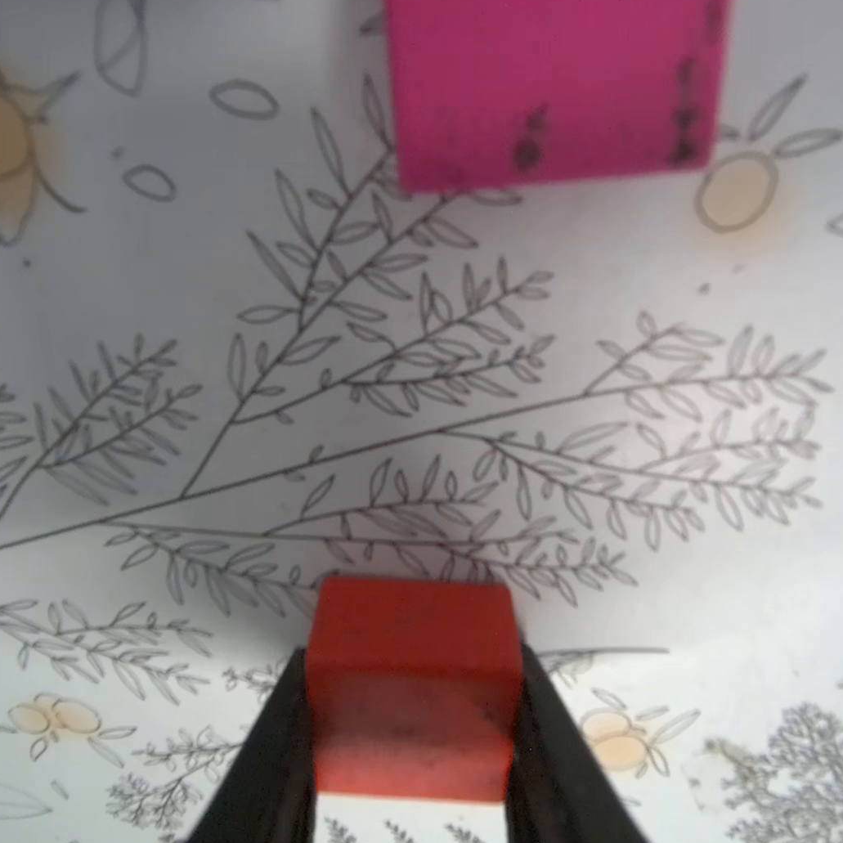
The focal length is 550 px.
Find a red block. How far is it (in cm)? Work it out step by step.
Location: (414, 649)
Opposite edges: (308, 683), (519, 695)
Size in the image = √((519 - 308)² + (695 - 683)²) = 211 px
Physical size ≈ 3.0 cm
Depth = focal length × physical size / size in the image = 550 × 3.0 / 211 = 7.8 cm
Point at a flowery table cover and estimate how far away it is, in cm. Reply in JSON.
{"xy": [97, 366], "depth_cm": 7.8}
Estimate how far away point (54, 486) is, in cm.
8.7
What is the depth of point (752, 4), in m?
0.056
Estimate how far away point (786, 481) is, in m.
0.077
